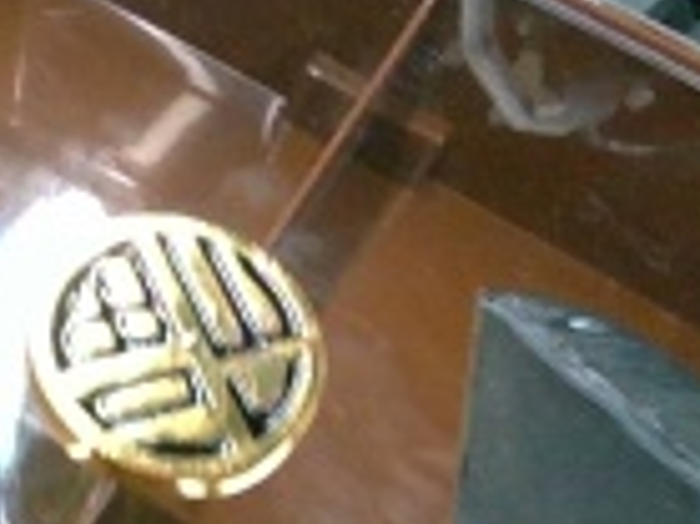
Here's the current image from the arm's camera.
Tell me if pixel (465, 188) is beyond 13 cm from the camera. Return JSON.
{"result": true}
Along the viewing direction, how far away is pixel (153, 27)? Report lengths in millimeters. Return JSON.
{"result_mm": 258}
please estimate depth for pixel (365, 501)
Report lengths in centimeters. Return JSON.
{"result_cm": 21.2}
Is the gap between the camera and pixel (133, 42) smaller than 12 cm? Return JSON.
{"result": false}
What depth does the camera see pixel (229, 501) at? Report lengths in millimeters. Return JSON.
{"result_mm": 202}
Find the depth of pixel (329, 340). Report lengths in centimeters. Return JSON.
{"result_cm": 22.8}
